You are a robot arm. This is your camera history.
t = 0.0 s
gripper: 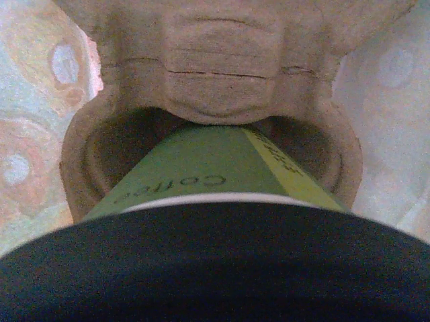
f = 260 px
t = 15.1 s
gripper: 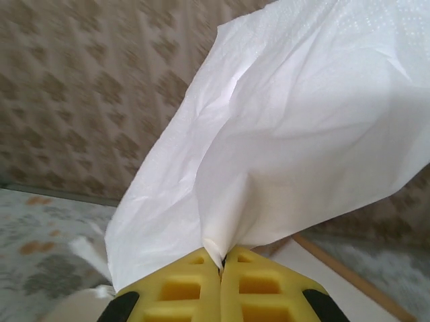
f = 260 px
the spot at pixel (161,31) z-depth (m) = 0.430
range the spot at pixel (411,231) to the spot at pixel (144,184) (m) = 0.549
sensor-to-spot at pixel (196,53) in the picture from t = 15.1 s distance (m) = 0.434
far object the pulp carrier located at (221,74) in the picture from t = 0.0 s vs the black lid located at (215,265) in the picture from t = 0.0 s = pulp carrier
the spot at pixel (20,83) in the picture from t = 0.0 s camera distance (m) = 0.118
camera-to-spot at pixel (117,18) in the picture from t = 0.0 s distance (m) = 0.081
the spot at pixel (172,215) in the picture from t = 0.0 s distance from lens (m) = 0.043
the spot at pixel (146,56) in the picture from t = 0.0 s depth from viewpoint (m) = 0.086
